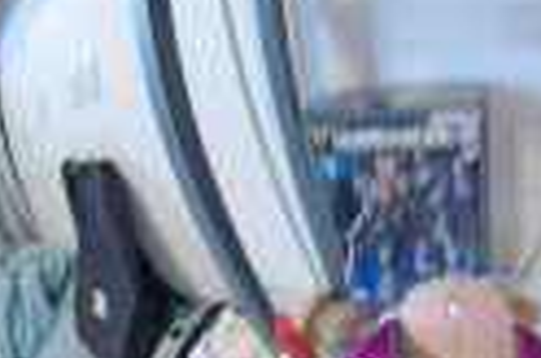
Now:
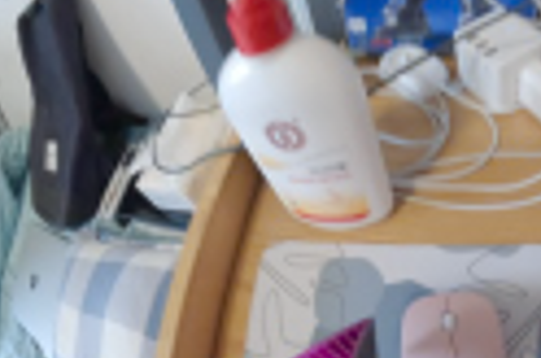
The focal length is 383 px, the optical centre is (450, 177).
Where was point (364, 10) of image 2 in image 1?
[364, 284]
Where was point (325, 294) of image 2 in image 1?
out of view
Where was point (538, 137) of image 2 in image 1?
out of view
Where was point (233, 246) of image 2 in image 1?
out of view
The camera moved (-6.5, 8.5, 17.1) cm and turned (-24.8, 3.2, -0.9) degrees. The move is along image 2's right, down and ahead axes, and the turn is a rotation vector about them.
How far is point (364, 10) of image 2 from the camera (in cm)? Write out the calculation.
Same point in image 1: (364, 284)
Lens distortion: too large to triangulate
Depth ≈ 33.6 cm
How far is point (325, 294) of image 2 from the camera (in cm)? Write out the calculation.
Same point in image 1: out of view, so can't triangulate
Depth ≈ 24.7 cm
